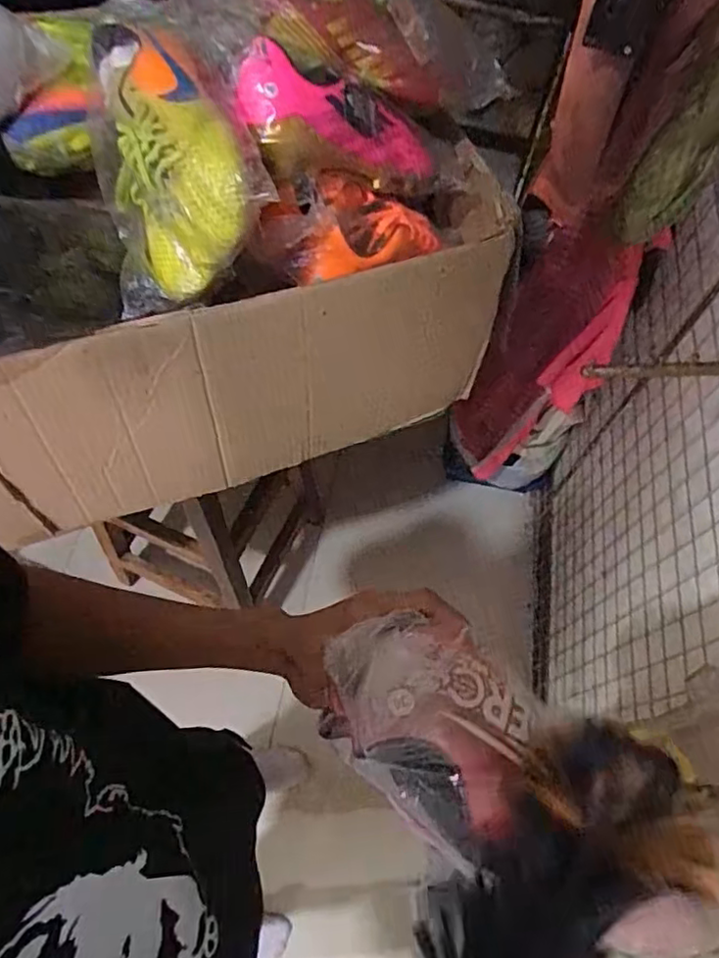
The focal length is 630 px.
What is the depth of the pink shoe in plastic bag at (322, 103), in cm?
61.3
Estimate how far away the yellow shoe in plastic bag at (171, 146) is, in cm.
57.2
